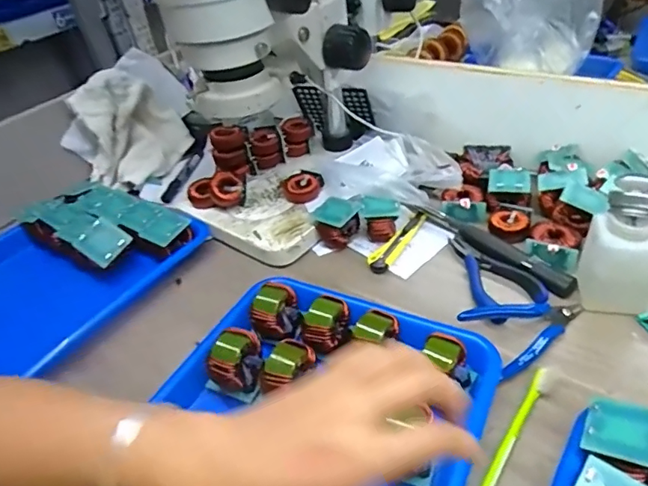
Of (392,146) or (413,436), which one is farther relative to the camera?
(392,146)

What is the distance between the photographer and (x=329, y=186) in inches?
23.85

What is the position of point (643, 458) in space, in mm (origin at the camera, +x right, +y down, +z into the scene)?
(199, 134, 305)

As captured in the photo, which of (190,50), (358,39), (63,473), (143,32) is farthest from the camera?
(143,32)

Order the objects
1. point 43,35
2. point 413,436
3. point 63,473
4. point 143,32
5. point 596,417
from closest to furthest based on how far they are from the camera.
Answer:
point 413,436 < point 63,473 < point 596,417 < point 43,35 < point 143,32

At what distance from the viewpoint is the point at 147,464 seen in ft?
0.851

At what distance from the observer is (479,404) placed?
376 millimetres

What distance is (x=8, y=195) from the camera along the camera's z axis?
0.752m

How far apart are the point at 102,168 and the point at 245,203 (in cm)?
26.9

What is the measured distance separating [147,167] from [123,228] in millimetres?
175

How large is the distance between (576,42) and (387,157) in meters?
0.418

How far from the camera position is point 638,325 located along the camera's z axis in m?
0.444

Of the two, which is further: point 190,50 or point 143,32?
point 143,32

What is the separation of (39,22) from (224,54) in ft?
3.386

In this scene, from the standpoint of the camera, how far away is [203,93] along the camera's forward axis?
507 millimetres

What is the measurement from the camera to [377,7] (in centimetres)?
74.6

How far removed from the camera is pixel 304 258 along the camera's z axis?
574mm

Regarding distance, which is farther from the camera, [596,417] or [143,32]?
[143,32]

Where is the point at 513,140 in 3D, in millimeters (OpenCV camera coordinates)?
(249, -134, 641)

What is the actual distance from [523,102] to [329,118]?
0.264 m

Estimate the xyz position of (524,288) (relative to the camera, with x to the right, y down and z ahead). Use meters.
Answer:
(0.200, 0.045, 0.491)

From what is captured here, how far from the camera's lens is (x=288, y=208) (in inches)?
24.04

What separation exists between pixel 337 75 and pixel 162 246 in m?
0.294
